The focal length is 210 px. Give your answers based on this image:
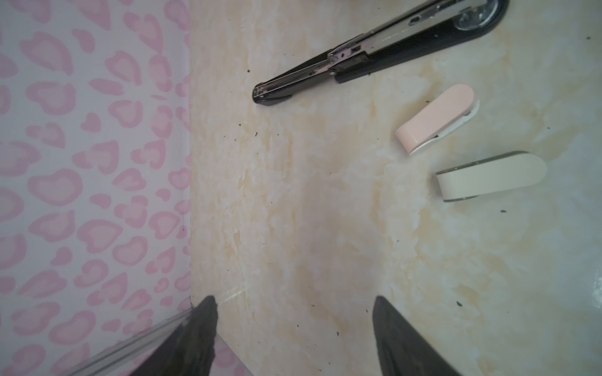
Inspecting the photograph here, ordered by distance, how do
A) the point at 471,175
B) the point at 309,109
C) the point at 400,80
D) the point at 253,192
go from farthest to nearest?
the point at 253,192 → the point at 309,109 → the point at 400,80 → the point at 471,175

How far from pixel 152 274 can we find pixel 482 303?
0.69m

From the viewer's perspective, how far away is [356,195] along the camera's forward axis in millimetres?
265

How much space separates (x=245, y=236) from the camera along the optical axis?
427 millimetres

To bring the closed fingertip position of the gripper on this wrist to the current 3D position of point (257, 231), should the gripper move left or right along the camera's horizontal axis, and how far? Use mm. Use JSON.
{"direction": "left", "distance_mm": 66}

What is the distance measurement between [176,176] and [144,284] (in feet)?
0.93

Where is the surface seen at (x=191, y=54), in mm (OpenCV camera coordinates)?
(-246, -301, 509)

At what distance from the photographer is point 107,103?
448 mm

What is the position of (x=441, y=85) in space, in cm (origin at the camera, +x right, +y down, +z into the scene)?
(14.2, -9.1, 20.0)

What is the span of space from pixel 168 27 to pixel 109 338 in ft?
2.40

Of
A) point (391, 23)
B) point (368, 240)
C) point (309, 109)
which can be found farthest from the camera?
point (309, 109)

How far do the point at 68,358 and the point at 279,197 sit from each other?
606 mm

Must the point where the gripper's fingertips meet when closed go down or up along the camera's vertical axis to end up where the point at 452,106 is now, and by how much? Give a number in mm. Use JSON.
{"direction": "up", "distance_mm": 111}

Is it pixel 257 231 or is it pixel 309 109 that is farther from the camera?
pixel 257 231

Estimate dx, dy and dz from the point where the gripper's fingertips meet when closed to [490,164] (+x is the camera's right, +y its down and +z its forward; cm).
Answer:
(14.7, -6.7, 6.1)

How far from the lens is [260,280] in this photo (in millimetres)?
406

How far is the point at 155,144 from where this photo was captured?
52.6cm

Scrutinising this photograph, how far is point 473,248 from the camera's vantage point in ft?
0.64

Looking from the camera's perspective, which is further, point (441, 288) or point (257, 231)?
point (257, 231)

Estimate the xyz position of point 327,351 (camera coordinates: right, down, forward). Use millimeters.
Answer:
(52, 229, 313)

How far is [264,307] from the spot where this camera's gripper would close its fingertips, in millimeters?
357

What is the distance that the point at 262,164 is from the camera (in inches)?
14.72

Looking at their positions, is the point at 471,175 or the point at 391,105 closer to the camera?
the point at 471,175

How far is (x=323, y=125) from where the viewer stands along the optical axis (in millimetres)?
287

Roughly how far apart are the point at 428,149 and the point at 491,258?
0.10 meters

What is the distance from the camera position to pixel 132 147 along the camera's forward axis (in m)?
0.49

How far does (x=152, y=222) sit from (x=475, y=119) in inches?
25.95
